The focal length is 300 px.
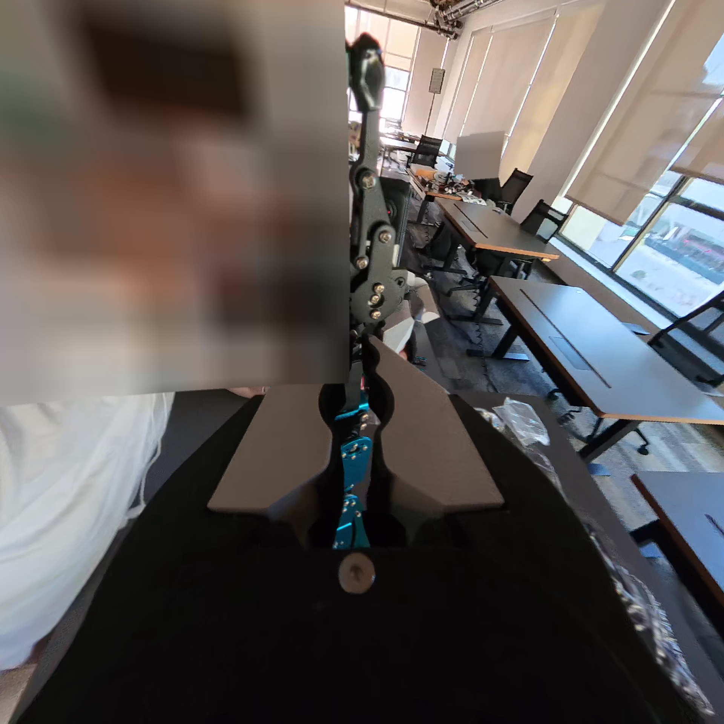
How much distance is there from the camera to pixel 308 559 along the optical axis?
0.052 metres

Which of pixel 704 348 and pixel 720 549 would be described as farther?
pixel 704 348

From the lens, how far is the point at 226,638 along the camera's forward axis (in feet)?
0.142

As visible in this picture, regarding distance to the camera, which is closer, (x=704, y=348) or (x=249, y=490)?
(x=249, y=490)

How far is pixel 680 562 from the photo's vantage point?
3.218ft

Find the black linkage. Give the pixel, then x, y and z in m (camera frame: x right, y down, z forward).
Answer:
(384, 260), at (0.010, -0.044, 0.132)

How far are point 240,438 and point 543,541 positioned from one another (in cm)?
7.2

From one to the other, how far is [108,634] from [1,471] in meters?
0.277

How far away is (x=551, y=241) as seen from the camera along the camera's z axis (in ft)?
14.287

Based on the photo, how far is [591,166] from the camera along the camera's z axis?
3.812 m

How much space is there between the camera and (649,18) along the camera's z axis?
124.32 inches

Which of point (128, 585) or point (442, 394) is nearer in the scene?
point (128, 585)

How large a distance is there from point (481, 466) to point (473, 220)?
125.50 inches

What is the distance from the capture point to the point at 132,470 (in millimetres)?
345

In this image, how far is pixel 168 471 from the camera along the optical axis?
434 millimetres

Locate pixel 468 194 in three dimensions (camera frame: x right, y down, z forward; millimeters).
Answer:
(1300, -2033, 3693)

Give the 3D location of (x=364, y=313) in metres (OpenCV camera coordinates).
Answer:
(0.001, -0.023, 0.144)

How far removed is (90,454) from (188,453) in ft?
0.611
